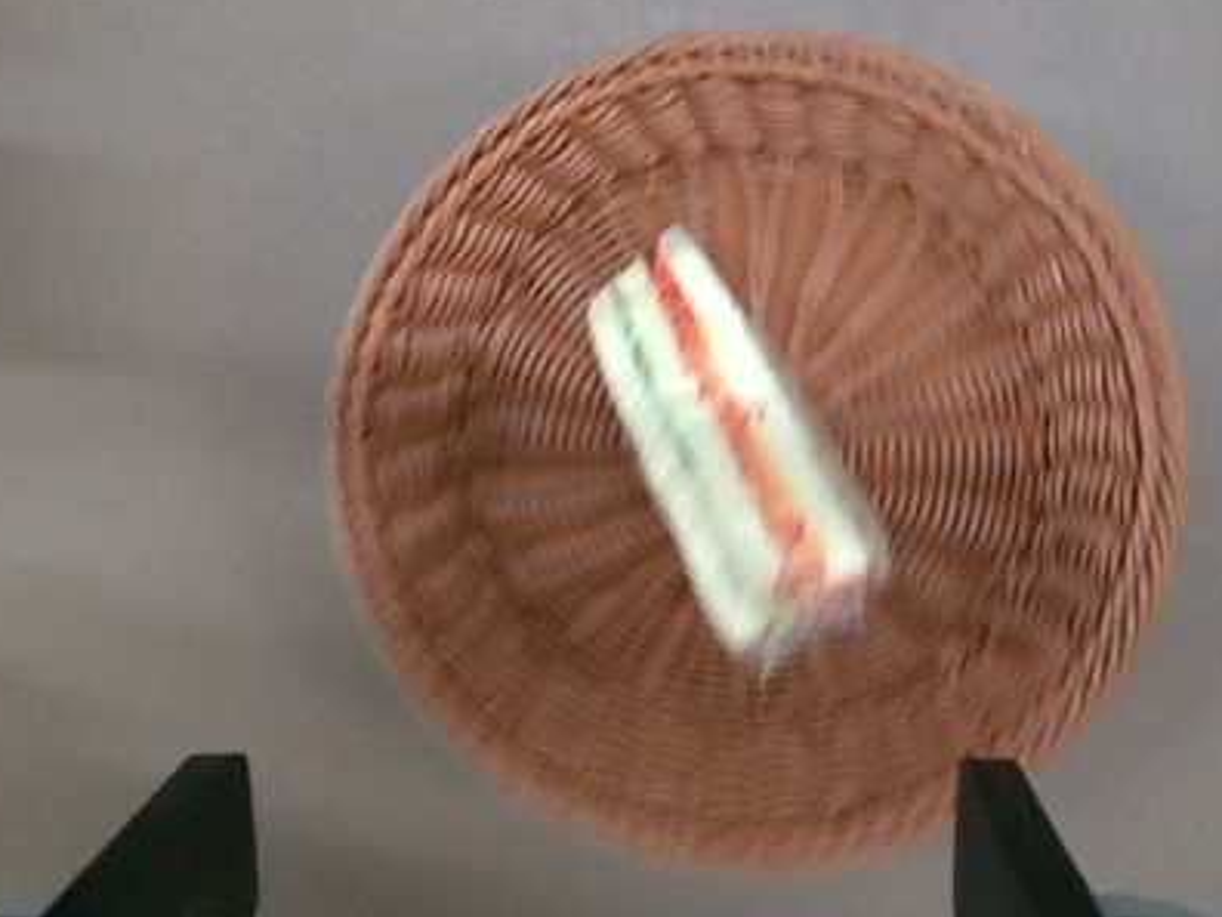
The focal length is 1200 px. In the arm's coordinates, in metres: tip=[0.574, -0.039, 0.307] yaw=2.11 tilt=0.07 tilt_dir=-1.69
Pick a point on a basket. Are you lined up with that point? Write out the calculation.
Basket: at (482, 566)
Spot straight below the gripper: (698, 484)
Error right in the image ≈ -0.089 m
Error up in the image ≈ -0.050 m
Image right, in the arm's axes = (cos(yaw), sin(yaw)) = (cos(2.11), sin(2.11)) = (-0.513, 0.858)
Image up, in the arm's axes = (-sin(yaw), cos(yaw)) = (-0.858, -0.513)
Move = error right × image right + error up × image up = -0.089 × (-0.513, 0.858) + (-0.050) × (-0.858, -0.513) = (0.089, -0.051) m
Target = tip + move = (0.574, -0.039) + (0.089, -0.051) = (0.663, -0.090) m
Distance to move = √(0.089² + (-0.051)²) = 0.103 m
Lined up (within 0.02 m)? 0.103 ≥ 0.02, so no
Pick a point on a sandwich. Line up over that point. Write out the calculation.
Sandwich: at (732, 446)
Spot straight below the gripper: (698, 484)
Error right in the image ≈ 0.011 m
Error up in the image ≈ 0.011 m
Image right, in the arm's axes = (cos(yaw), sin(yaw)) = (cos(2.11), sin(2.11)) = (-0.513, 0.858)
Image up, in the arm's axes = (-sin(yaw), cos(yaw)) = (-0.858, -0.513)
Move = error right × image right + error up × image up = 0.011 × (-0.513, 0.858) + 0.011 × (-0.858, -0.513) = (-0.015, 0.004) m
Target = tip + move = (0.574, -0.039) + (-0.015, 0.004) = (0.559, -0.035) m
Distance to move = √((-0.015)² + 0.004²) = 0.016 m
Lined up to begin with (within 0.02 m)? 0.016 < 0.02, so yes
